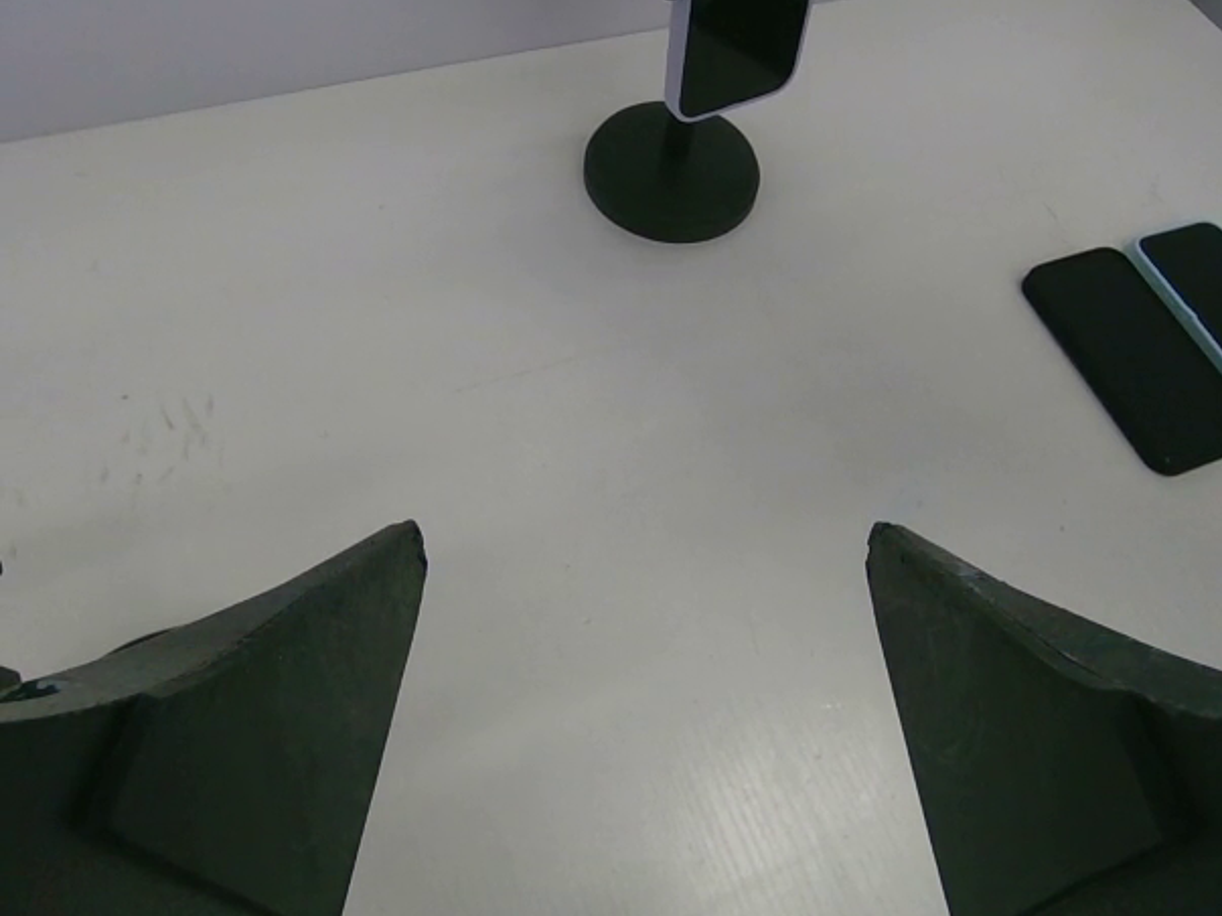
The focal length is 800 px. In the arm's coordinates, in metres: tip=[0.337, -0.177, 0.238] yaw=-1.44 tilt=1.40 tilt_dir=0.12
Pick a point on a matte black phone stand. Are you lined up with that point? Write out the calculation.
Matte black phone stand: at (669, 179)
Spot straight below the gripper: (597, 747)
Offset right in the image ≈ 0.031 m
Offset up in the image ≈ 0.329 m
Image right, in the arm's axes = (cos(yaw), sin(yaw)) = (cos(-1.44), sin(-1.44)) = (0.130, -0.991)
Image up, in the arm's axes = (-sin(yaw), cos(yaw)) = (0.991, 0.130)
Move = offset right * image right + offset up * image up = 0.031 * (0.130, -0.991) + 0.329 * (0.991, 0.130) = (0.330, 0.012) m
New position = tip + move = (0.337, -0.177) + (0.330, 0.012) = (0.667, -0.165) m
Distance to move = sqrt(0.330^2 + 0.012^2) = 0.330 m
Lined up (within 0.02 m)? 0.330 >= 0.02, so no
